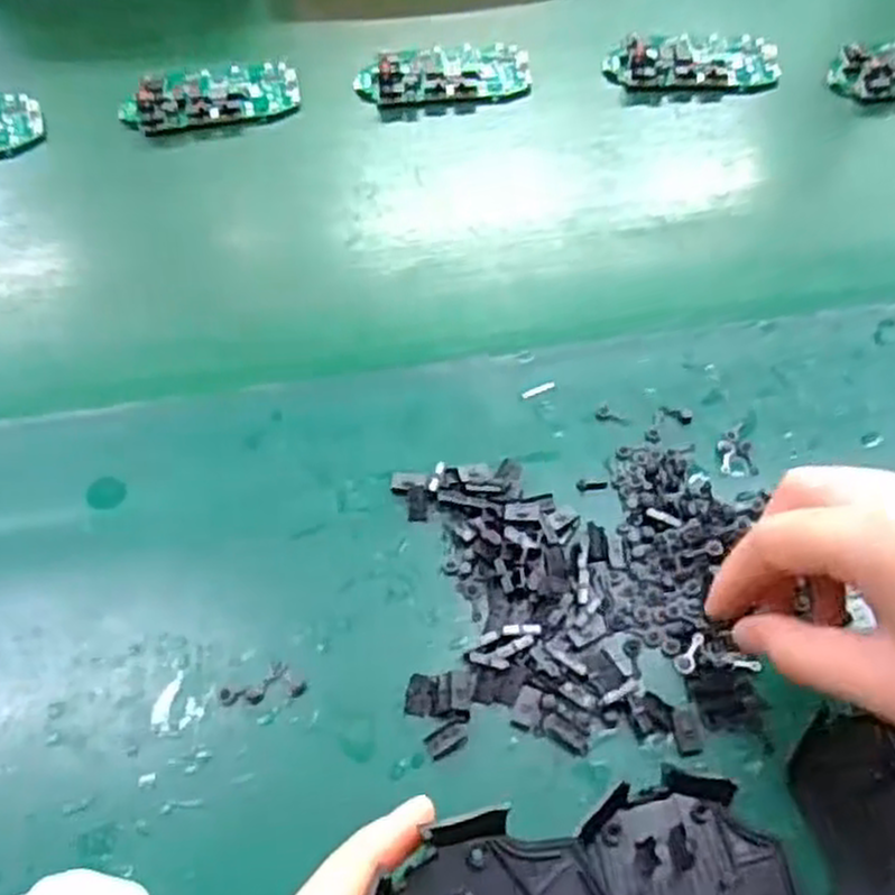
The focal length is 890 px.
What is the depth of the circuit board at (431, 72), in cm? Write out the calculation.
Endpoints: (353, 81), (530, 71)
Physical span ≈ 10.2 cm
Span in pixels = √((530 - 353)² + (81 - 71)²) = 177 px
Distance = focal length × physical span / span in pixels = 890 × 10.2 / 177 = 51.3 cm
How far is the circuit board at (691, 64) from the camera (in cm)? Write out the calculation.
Endpoints: (602, 64), (779, 62)
Physical span ≈ 10.2 cm
Span in pixels = √((779 - 602)² + (64 - 62)²) = 177 px
Distance = focal length × physical span / span in pixels = 890 × 10.2 / 177 = 51.3 cm
